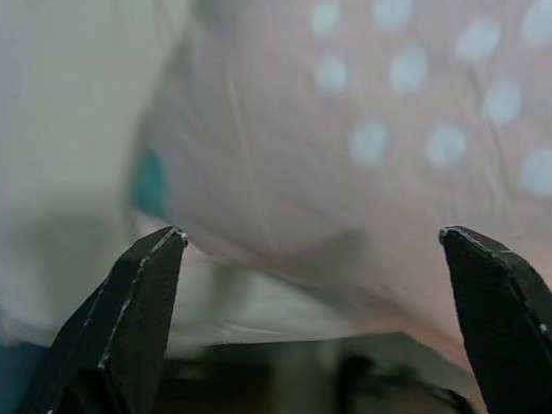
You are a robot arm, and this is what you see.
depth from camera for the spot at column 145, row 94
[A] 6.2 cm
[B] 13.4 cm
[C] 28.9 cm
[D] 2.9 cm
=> C
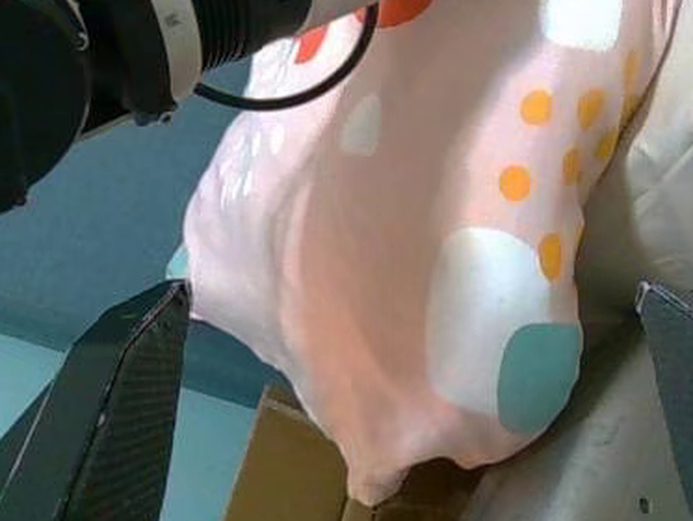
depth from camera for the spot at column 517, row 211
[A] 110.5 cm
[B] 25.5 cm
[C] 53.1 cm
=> B
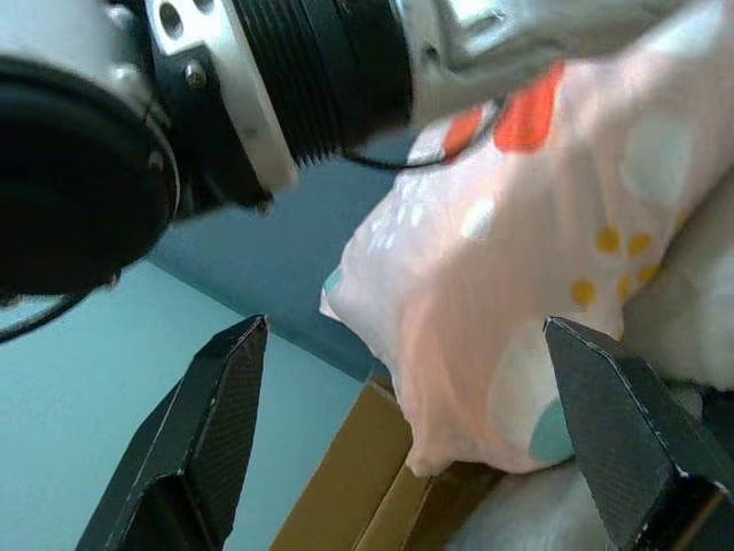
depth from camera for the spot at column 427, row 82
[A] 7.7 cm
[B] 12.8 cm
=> B
